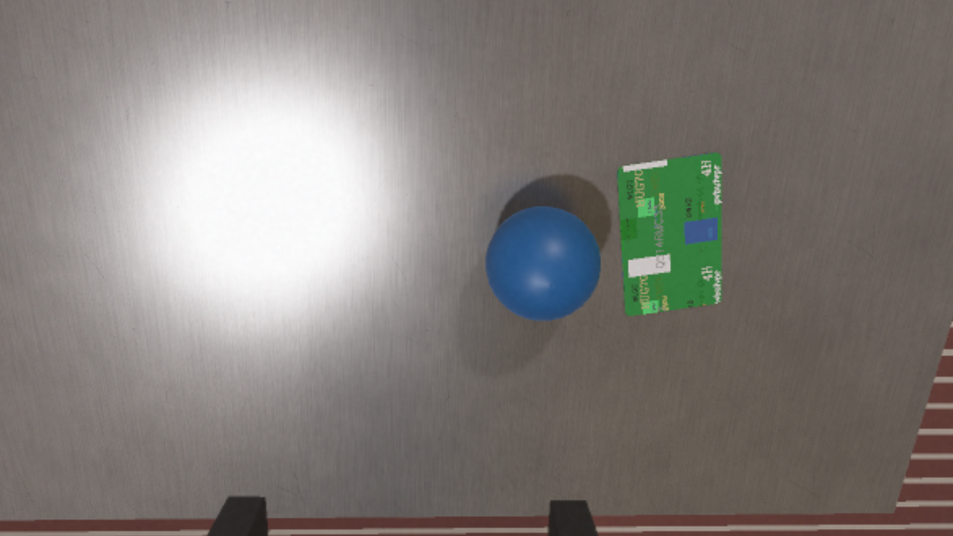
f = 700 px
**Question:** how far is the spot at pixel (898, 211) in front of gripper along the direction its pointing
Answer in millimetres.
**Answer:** 286

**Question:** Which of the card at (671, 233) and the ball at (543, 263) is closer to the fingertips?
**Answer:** ball

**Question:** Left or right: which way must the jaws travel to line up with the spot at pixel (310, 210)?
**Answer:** left

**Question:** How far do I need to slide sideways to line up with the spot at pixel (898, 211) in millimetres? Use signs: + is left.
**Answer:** -245

